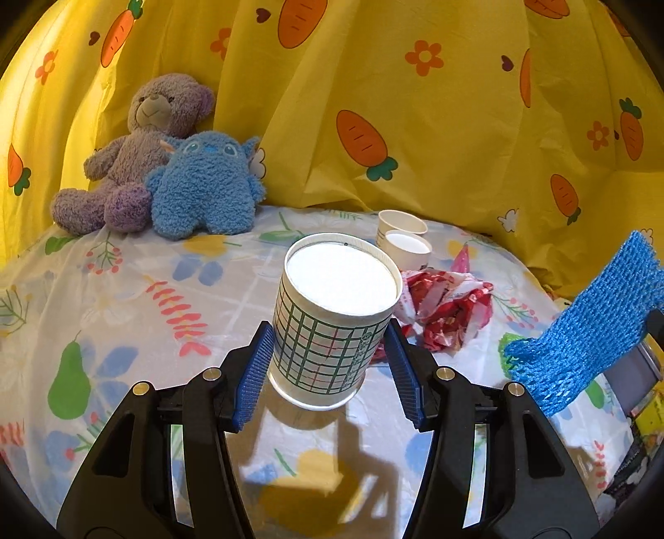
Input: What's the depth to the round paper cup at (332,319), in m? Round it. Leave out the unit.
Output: 0.09
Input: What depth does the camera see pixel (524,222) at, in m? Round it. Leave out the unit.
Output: 0.46
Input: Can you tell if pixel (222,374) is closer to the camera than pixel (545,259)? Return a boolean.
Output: True
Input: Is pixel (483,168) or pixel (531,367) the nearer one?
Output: pixel (531,367)
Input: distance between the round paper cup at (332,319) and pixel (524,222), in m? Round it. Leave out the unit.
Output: 0.60
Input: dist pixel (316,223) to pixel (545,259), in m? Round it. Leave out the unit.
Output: 0.63
